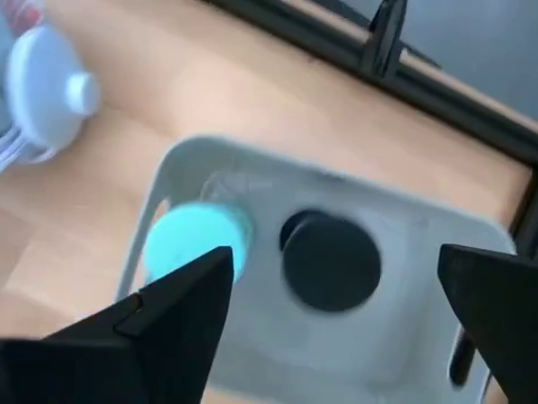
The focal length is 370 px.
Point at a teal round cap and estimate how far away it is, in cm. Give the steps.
Position in the image: (194, 244)
Endpoints: (145, 243), (247, 240)
Apparent size = sqrt((247 - 145)^2 + (243 - 240)^2) = 102 px
Actual size ≈ 4.4 cm
Depth = focal length * actual size / apparent size = 370 * 4.4 / 102 = 16.0 cm
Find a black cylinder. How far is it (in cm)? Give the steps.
Position in the image: (331, 260)
Endpoints: (283, 262), (380, 262)
Apparent size = 380 - 283 = 97 px
Actual size ≈ 4.5 cm
Depth = focal length * actual size / apparent size = 370 * 4.5 / 97 = 17.2 cm
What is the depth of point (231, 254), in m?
0.108
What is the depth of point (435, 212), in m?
0.219
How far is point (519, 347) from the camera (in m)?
0.074
